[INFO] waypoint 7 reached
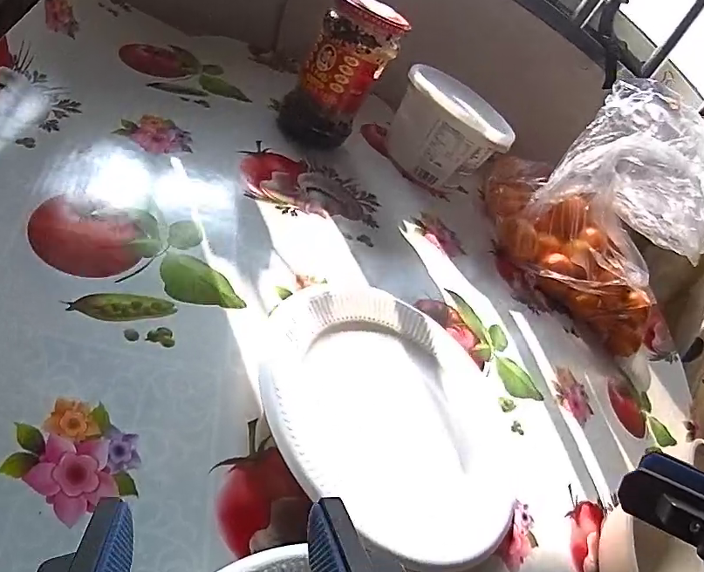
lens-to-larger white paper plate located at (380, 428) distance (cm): 28.9
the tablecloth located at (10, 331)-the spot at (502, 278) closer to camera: tablecloth located at (10, 331)
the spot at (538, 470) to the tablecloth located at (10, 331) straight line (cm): 33.8
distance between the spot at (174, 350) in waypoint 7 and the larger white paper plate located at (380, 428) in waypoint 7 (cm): 11.9
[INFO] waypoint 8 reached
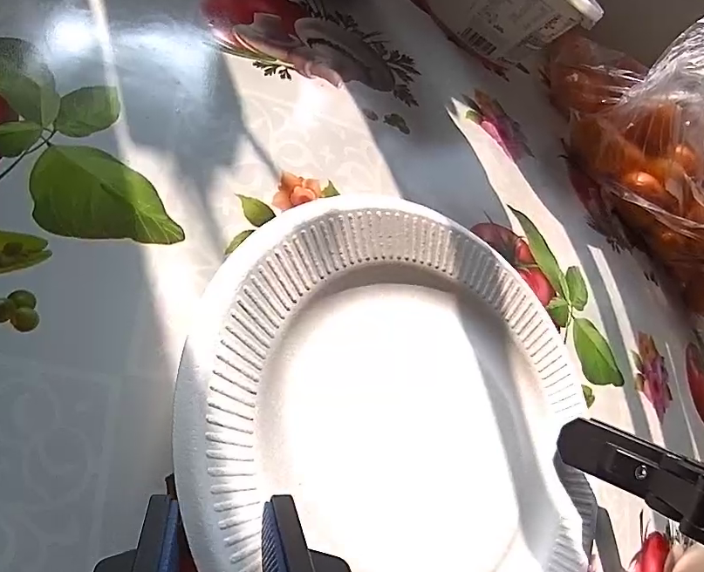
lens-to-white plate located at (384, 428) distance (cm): 16.4
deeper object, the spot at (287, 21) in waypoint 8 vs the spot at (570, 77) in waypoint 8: spot at (570, 77) in waypoint 8
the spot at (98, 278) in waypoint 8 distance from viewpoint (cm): 14.0
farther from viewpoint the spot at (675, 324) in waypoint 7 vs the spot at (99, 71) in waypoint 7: spot at (675, 324) in waypoint 7
